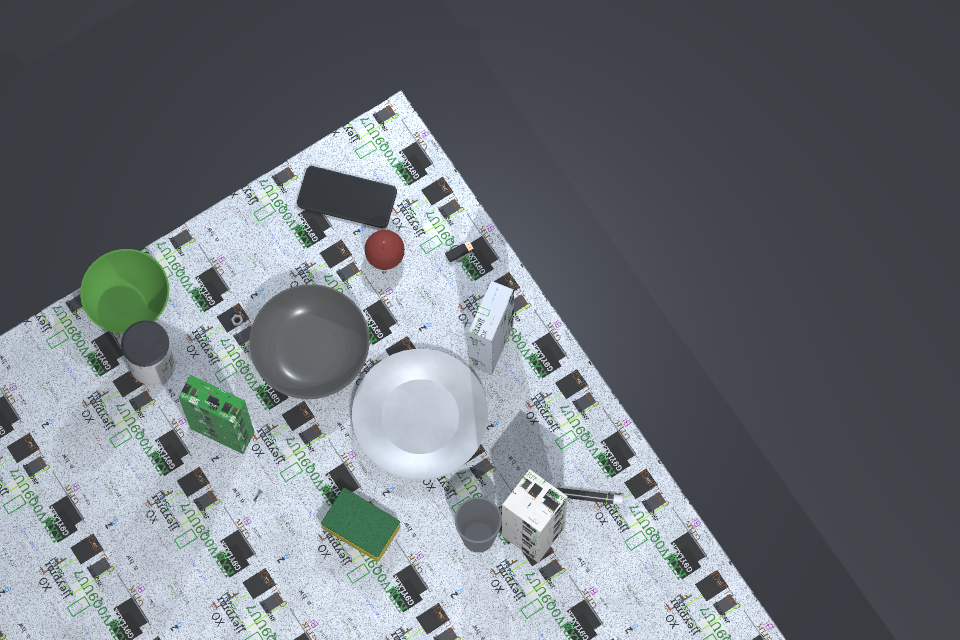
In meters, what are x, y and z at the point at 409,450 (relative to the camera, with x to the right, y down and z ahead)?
(-0.109, 0.202, 4.455)

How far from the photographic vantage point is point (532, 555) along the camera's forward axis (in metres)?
4.387

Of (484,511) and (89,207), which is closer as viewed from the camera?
(484,511)

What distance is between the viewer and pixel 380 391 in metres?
4.478

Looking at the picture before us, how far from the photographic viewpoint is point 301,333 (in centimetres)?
451.2

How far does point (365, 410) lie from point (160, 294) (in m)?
0.375

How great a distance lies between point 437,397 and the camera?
176.37 inches

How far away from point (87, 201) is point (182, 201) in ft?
0.567

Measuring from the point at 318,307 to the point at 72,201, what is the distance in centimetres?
88.6

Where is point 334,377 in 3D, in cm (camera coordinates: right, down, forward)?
(-22.7, 9.0, 448.4)

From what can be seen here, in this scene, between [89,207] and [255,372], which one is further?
[89,207]

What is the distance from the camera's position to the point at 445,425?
4.466m

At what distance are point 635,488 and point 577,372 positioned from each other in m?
0.206

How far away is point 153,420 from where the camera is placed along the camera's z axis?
14.682 ft

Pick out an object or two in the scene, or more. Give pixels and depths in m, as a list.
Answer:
- phone [347,197]: 4.574 m
- plug [458,251]: 4.545 m

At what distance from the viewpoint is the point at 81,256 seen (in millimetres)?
5196

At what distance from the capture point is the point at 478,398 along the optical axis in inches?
175.85
